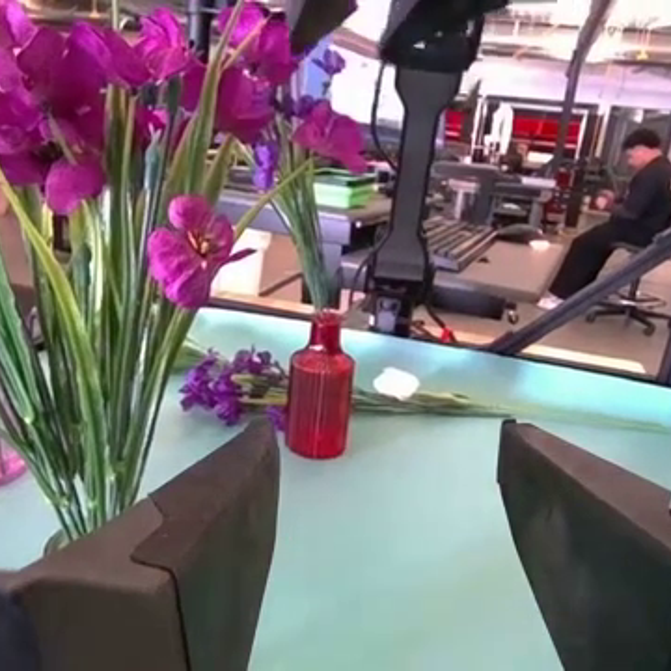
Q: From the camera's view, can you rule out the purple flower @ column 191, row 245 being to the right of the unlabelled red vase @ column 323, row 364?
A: yes
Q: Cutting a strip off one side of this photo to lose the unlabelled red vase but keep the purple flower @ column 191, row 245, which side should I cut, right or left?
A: right
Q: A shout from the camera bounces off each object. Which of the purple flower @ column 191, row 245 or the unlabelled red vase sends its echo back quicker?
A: the purple flower
